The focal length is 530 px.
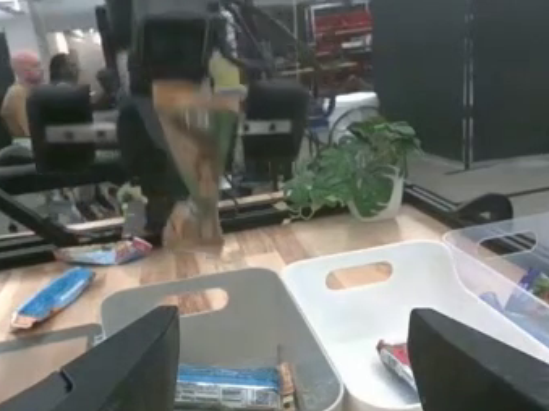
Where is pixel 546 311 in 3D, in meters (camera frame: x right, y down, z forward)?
(0.170, 0.067, 0.334)

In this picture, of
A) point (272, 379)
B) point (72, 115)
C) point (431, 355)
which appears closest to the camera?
point (431, 355)

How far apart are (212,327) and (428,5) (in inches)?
140.99

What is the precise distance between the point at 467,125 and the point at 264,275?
353.6cm

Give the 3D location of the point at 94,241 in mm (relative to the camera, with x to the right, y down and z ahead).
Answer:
(-264, 53, 751)

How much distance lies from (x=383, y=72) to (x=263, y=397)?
3.623 m

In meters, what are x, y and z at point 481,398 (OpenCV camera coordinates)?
(0.031, 0.029, 0.080)

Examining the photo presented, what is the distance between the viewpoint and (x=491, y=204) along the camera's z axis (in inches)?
27.32

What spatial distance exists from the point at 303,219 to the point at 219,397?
0.435 m

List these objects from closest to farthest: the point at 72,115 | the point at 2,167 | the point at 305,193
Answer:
1. the point at 72,115
2. the point at 305,193
3. the point at 2,167

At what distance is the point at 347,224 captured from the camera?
0.748m

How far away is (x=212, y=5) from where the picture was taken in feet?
1.173

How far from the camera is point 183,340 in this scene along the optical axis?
0.427m

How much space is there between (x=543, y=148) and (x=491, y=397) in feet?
12.707

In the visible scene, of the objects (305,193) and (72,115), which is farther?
(305,193)

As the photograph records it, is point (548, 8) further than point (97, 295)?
Yes

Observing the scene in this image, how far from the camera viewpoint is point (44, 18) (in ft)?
11.048

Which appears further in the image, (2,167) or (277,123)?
(2,167)

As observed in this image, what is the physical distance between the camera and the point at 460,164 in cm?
373.0

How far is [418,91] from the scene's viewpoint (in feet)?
12.207

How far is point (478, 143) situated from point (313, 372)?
3.636 metres

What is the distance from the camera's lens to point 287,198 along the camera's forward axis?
0.799 meters

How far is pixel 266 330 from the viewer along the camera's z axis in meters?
0.436
